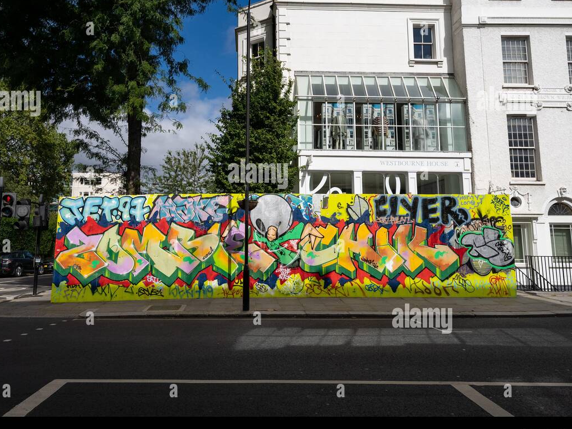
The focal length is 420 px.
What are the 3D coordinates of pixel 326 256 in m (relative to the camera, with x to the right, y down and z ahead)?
(1.28, 1.35, 13.62)

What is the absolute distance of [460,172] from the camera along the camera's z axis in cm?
2029

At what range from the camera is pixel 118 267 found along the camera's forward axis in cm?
1287

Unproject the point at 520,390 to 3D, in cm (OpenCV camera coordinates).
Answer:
(269, 202, 506)

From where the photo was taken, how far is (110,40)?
1276 cm

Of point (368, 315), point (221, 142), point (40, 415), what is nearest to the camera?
point (40, 415)

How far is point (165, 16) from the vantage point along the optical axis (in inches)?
552

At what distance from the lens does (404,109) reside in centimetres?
2044

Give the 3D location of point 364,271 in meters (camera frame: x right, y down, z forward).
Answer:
(2.52, 1.82, 13.75)

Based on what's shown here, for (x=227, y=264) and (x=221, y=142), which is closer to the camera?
(x=227, y=264)

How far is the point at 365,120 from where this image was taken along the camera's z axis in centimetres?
2038

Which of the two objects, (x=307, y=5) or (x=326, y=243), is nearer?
(x=326, y=243)

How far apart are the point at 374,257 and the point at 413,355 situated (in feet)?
23.4

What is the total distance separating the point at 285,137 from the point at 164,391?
51.9ft

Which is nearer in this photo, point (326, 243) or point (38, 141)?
point (326, 243)

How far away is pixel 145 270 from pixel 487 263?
36.5 feet

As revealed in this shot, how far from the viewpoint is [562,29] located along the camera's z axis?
20801mm

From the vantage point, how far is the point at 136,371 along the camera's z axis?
18.1 ft

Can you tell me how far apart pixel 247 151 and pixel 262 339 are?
5739mm

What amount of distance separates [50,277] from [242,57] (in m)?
18.0

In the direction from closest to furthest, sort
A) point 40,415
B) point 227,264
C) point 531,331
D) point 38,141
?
point 40,415, point 531,331, point 227,264, point 38,141

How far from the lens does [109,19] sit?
12727mm

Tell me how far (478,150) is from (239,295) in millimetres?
13655
